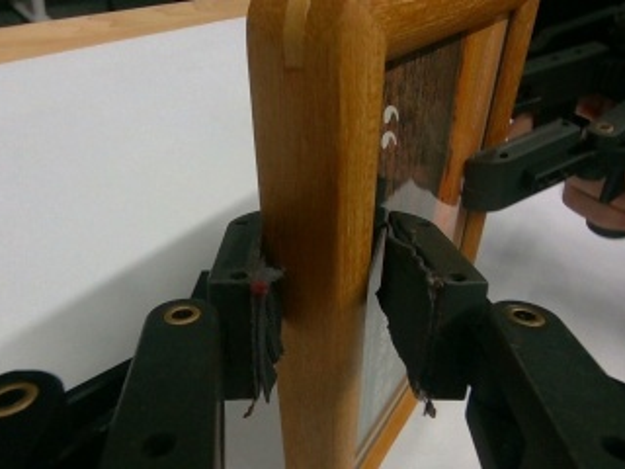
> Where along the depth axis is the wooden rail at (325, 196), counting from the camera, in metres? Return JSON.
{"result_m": 0.073}
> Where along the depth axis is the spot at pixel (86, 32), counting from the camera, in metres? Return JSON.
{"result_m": 0.391}
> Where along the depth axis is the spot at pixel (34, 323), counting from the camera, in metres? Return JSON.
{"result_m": 0.177}
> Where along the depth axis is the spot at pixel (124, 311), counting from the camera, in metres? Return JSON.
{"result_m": 0.193}
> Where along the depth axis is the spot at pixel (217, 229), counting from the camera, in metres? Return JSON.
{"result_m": 0.244}
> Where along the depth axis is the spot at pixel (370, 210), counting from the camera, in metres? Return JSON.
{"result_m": 0.078}
